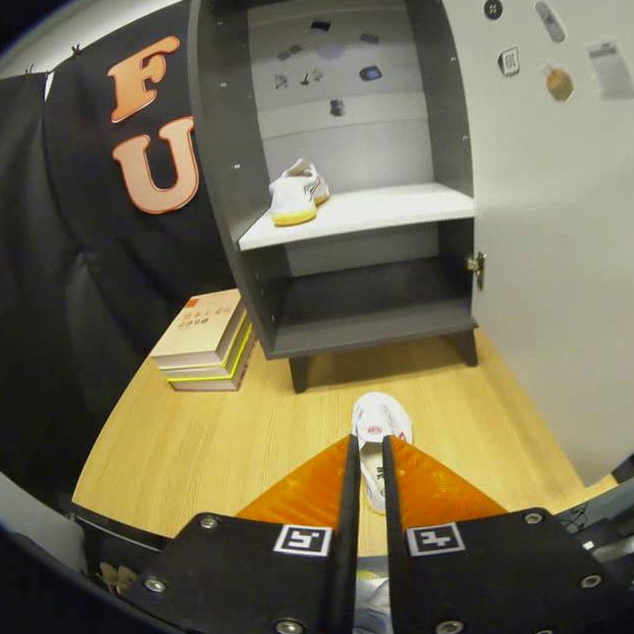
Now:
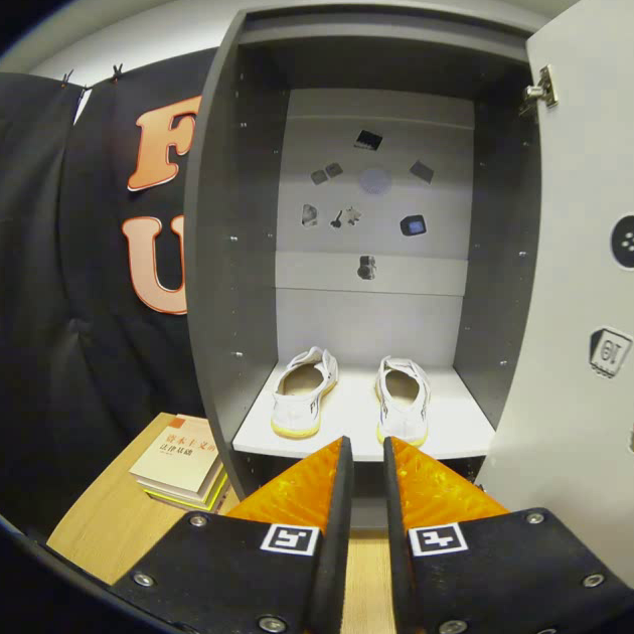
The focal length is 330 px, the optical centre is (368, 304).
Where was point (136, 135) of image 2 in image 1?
[110, 83]
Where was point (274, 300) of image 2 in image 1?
[262, 151]
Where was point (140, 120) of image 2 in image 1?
[110, 72]
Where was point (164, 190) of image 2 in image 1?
[147, 111]
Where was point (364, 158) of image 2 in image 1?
[319, 37]
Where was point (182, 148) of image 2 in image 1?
[157, 77]
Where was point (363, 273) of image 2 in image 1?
[335, 112]
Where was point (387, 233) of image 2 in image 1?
[350, 82]
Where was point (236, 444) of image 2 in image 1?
[243, 242]
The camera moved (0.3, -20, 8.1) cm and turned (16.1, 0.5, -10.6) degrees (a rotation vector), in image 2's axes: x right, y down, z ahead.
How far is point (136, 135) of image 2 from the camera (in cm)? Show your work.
Match in image 1: (110, 83)
Lens distortion: too large to triangulate
Depth by eye ≈ 62.8 cm
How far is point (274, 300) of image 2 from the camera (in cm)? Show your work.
Match in image 1: (262, 151)
Lens distortion: too large to triangulate
Depth by eye ≈ 55.6 cm
